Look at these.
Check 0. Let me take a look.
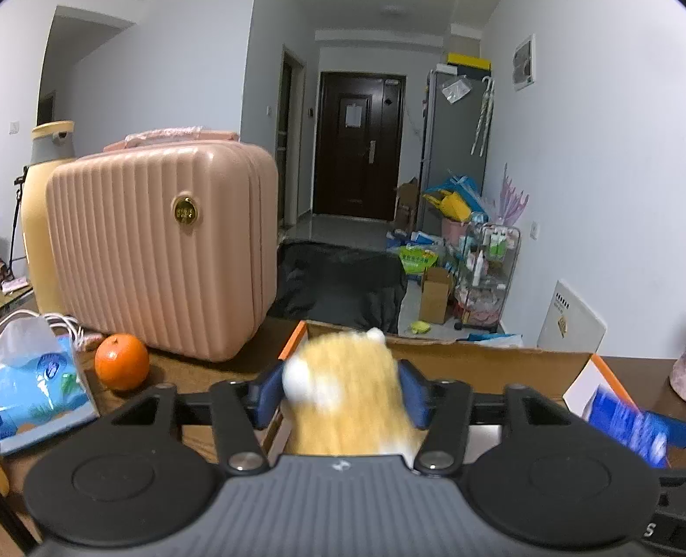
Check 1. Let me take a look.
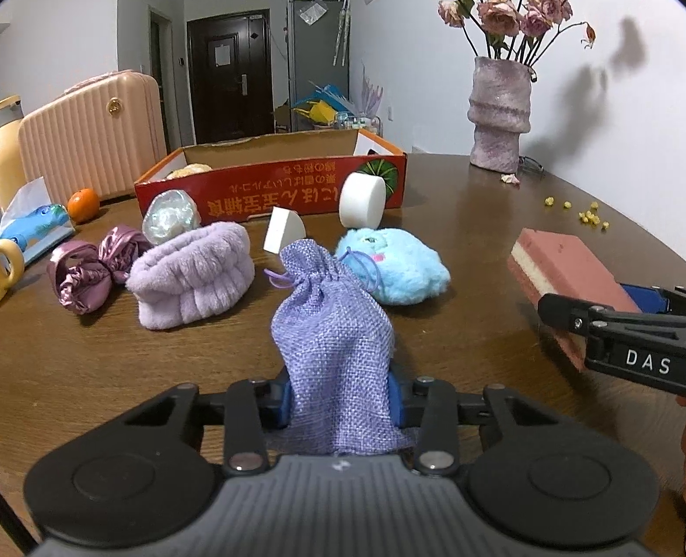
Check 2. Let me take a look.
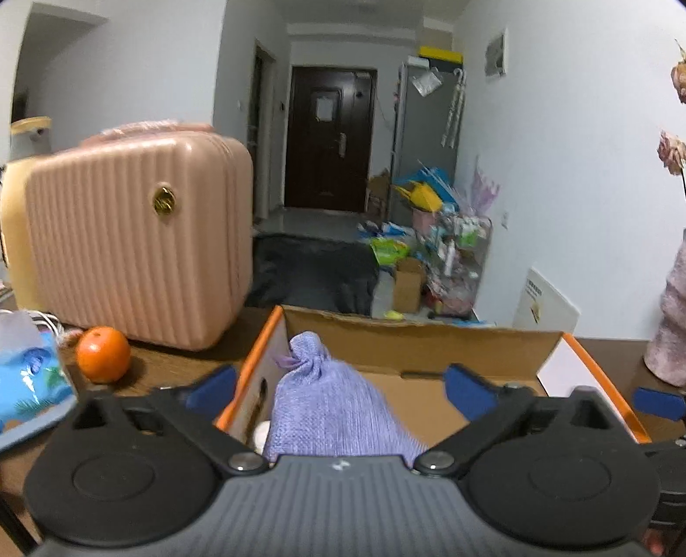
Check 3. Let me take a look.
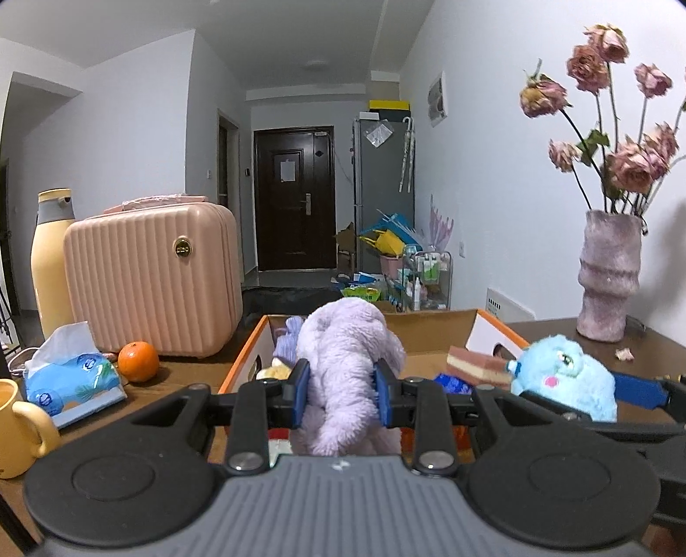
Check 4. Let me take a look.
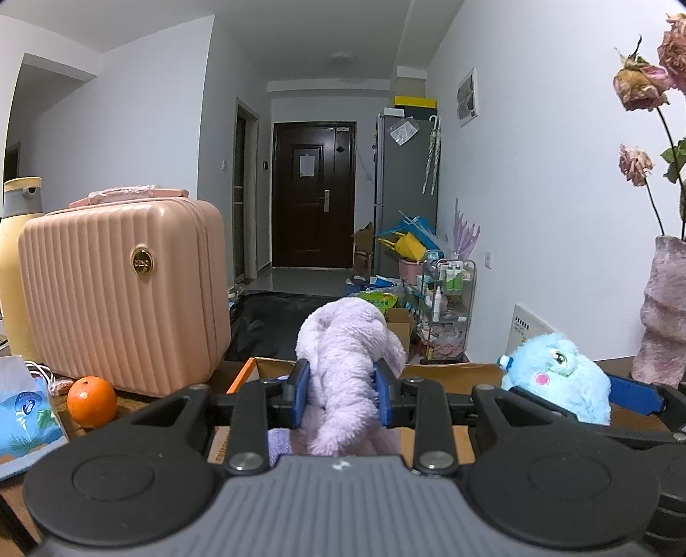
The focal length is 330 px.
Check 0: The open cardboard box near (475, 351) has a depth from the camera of 0.3m.
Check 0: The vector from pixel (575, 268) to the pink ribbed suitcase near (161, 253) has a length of 1.4m.
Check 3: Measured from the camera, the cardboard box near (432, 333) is 0.5m away.
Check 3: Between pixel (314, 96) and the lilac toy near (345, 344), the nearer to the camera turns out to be the lilac toy near (345, 344).
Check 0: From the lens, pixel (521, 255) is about 1.7m away.
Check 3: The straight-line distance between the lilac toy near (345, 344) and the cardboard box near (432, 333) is 0.4m.
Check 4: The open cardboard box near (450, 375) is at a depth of 0.3m.
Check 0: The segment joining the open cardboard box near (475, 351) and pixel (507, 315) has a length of 1.7m.
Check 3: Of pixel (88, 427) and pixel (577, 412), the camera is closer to pixel (577, 412).
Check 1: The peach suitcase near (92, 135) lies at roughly 0.4m from the camera.
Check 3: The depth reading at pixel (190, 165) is 2.5m.
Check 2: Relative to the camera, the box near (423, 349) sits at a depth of 0.3m.
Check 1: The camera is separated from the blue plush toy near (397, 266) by 0.2m.
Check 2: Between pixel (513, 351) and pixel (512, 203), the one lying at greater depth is pixel (512, 203).
